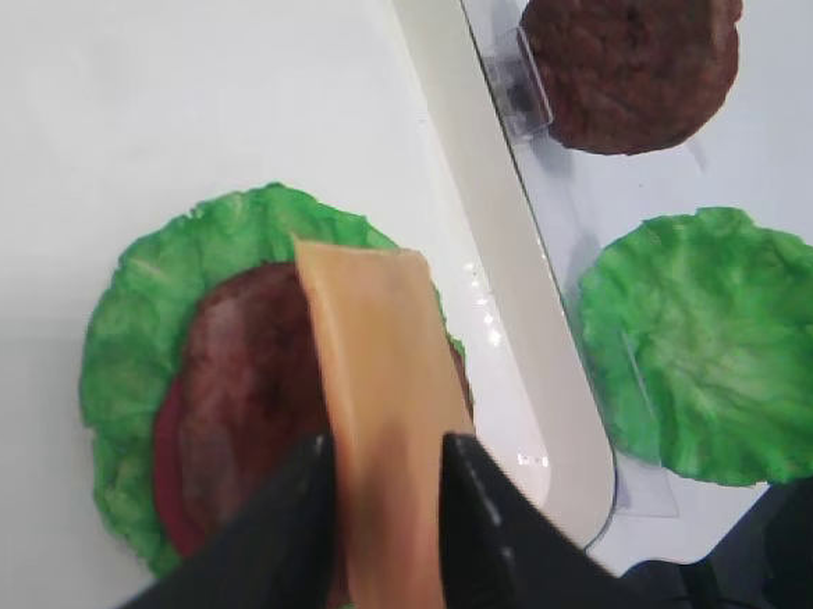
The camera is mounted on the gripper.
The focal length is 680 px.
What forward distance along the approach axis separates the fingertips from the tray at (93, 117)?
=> 9.5 centimetres
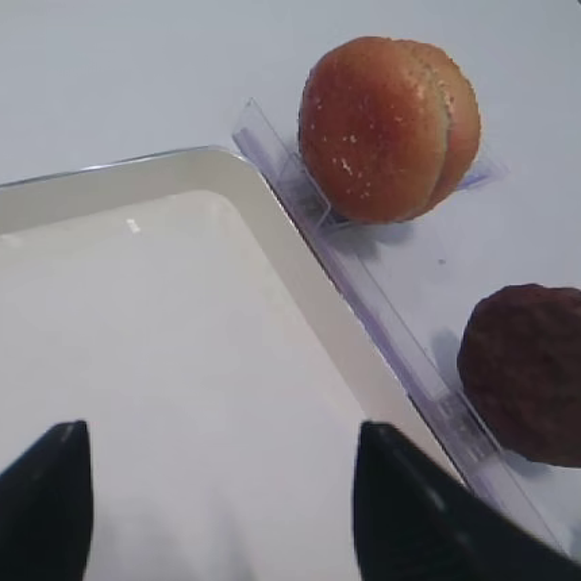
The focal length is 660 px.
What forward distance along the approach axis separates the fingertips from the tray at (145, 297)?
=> 19.9 centimetres
